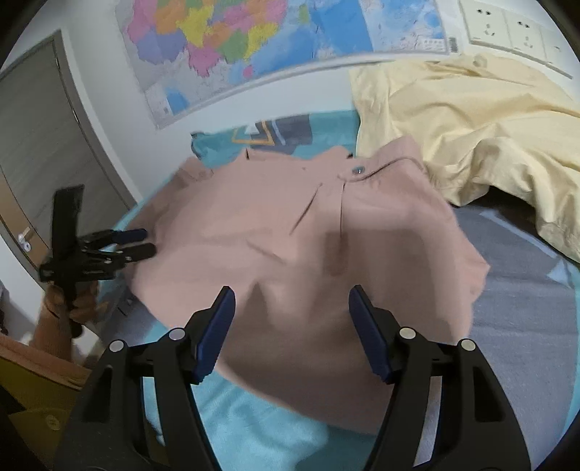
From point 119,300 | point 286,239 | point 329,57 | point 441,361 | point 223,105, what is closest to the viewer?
point 441,361

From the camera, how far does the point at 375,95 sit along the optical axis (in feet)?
0.771

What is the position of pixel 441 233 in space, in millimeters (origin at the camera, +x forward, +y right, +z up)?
(128, 102, 1)

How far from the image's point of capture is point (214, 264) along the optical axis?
0.194 metres

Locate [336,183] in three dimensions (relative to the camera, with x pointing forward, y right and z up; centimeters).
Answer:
(23.3, 4.8, 5.4)

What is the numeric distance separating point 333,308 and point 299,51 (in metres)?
0.447

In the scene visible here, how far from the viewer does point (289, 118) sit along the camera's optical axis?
0.451 meters

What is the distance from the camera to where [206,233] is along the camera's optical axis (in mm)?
234

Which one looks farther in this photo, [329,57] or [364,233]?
[329,57]

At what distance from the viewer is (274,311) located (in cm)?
14.8

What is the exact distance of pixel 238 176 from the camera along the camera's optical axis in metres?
0.316

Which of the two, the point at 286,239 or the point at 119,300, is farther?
the point at 119,300

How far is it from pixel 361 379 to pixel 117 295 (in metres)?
0.349

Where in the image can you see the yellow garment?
[471,126]

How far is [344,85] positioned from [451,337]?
0.430m

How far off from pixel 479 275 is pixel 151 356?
0.670ft

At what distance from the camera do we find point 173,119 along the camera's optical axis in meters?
0.625

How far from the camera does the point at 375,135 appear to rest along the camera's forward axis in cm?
24.4
